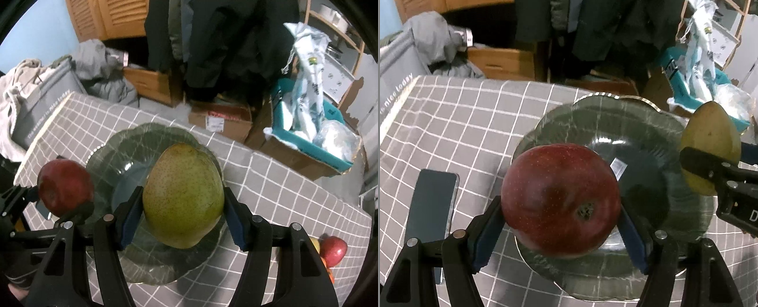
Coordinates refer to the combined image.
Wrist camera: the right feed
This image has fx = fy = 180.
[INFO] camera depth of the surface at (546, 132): 24 cm
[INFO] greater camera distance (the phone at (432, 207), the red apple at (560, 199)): the phone
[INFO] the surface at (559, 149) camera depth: 9 cm
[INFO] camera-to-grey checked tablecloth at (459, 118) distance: 25 cm
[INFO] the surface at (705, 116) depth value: 11 cm
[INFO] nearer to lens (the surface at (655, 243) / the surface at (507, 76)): the surface at (655, 243)
